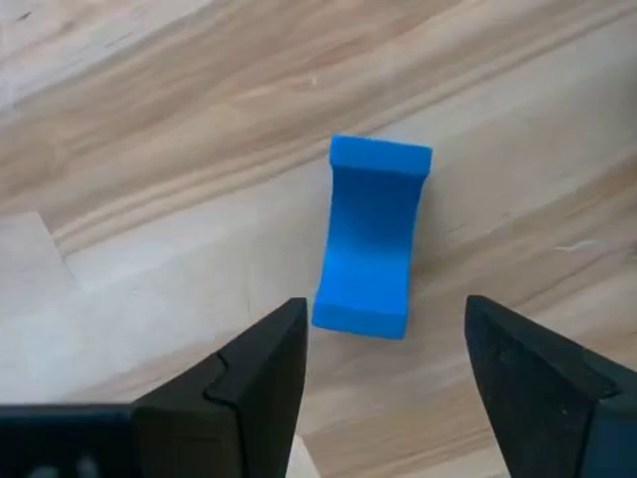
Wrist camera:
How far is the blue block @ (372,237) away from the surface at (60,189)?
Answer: 5.0 in.
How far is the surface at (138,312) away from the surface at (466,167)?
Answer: 5.6 in.
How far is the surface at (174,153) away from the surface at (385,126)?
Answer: 3.2 in.
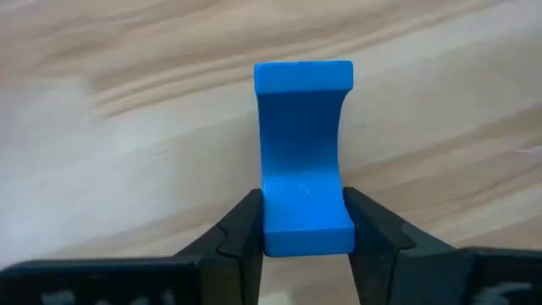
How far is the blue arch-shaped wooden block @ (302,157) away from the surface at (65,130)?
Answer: 4.4 in.
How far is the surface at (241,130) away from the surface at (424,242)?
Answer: 3.4 in.
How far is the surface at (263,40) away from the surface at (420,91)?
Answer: 2.9 in.
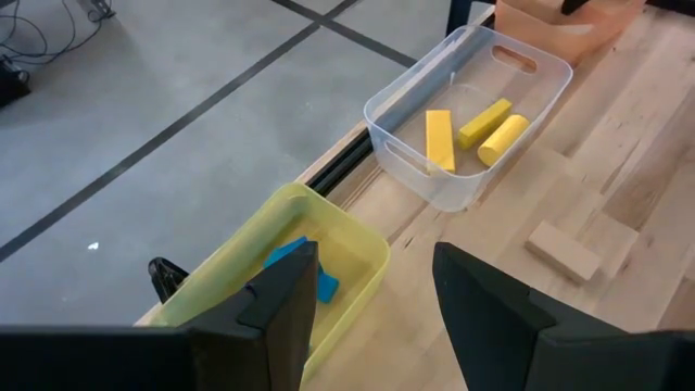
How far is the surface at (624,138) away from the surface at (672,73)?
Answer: 5.5 in.
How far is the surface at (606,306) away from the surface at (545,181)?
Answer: 5.4 in.
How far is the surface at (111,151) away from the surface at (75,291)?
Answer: 26.7 in.
